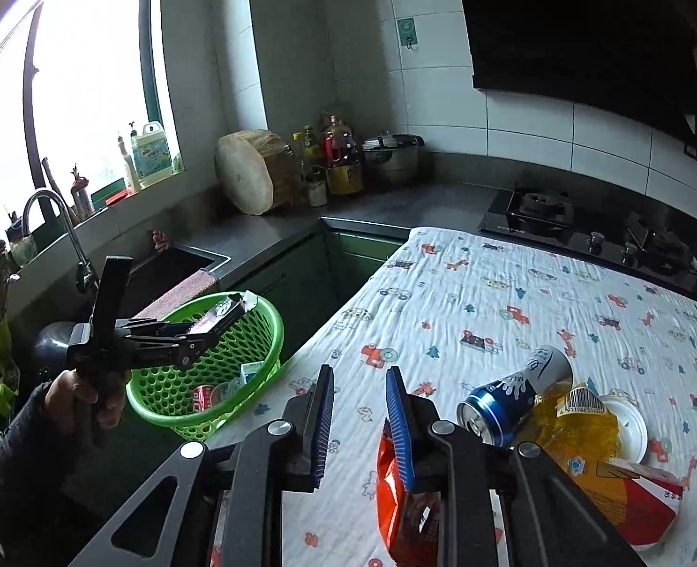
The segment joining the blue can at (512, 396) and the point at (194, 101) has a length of 1270 mm.
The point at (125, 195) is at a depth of 753 mm.
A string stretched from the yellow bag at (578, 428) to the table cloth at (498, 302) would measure 260 mm.
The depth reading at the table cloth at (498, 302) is 387 mm.
